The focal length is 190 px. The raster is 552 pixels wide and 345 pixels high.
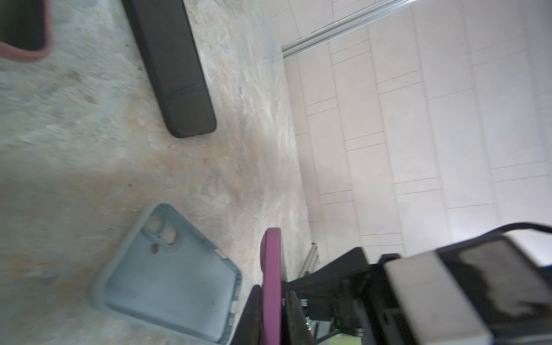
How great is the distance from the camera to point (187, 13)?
0.771 feet

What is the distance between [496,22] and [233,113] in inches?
32.15

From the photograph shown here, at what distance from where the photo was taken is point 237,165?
29.0 cm

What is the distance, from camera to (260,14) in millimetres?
534

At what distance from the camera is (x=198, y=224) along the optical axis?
20.0 cm

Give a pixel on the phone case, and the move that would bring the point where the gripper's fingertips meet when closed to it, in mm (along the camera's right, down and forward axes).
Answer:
(167, 274), offset (-80, 19, 64)

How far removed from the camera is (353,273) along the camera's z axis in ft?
0.490

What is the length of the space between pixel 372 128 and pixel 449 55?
276 mm

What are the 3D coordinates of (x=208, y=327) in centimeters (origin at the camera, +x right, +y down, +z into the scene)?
(-5.7, 13.3, 19.1)

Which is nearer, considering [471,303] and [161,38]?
[471,303]

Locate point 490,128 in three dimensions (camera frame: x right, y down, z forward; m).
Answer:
(0.659, -0.152, 0.567)

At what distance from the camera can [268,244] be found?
0.267 ft

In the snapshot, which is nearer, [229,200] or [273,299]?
[273,299]

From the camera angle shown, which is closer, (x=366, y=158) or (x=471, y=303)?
(x=471, y=303)

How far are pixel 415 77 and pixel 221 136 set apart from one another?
0.712 m

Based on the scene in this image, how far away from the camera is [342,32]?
0.701 m

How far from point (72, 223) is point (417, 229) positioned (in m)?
0.830

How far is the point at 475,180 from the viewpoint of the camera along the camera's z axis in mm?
584
